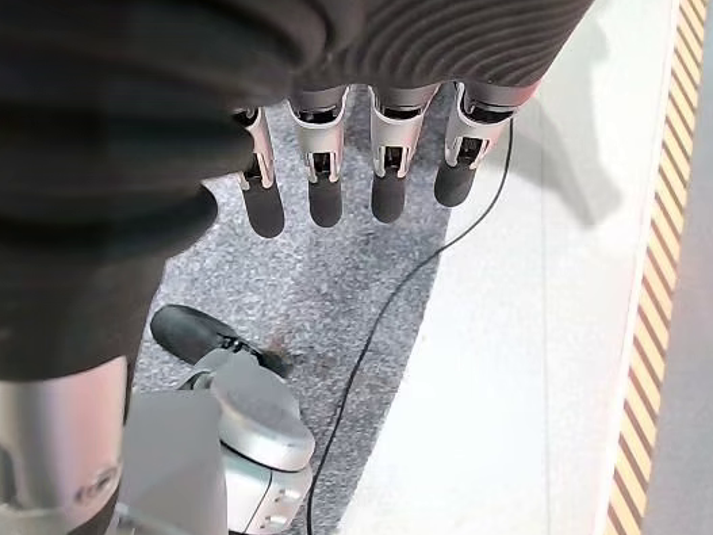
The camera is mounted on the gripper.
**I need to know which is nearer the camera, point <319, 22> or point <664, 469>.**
Point <319, 22>

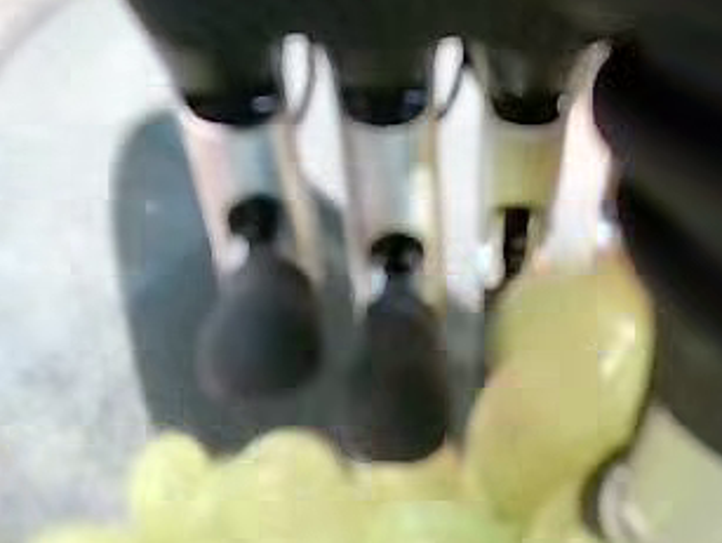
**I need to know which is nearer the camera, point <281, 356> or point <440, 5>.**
Point <440, 5>

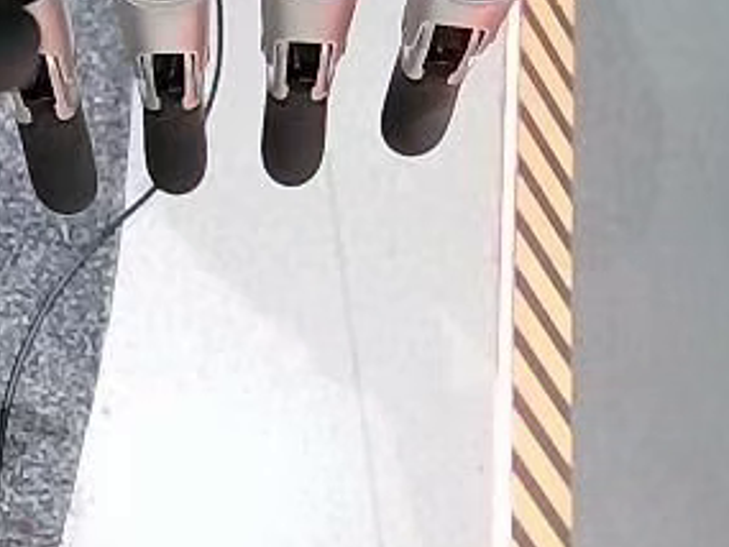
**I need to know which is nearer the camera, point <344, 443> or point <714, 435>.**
Point <344, 443>

